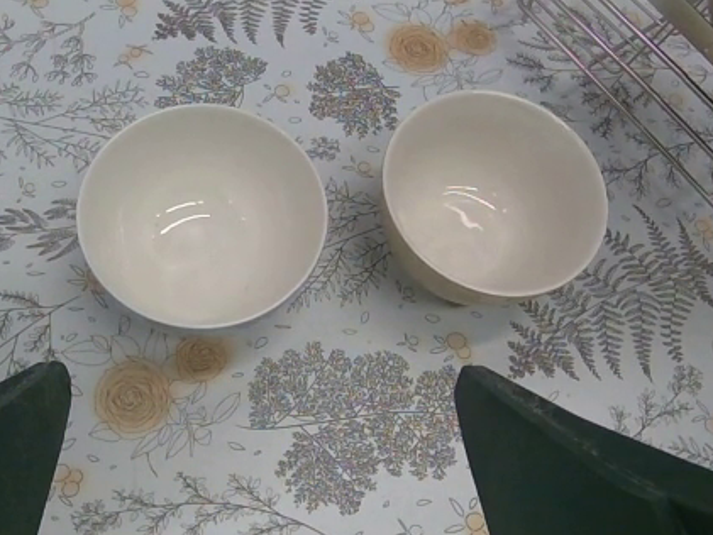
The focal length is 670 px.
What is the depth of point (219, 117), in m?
0.335
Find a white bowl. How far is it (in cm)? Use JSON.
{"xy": [200, 205], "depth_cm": 35.7}
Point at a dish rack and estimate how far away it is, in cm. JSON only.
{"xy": [693, 132], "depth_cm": 42.2}
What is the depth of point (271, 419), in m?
0.347
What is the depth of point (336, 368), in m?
0.358
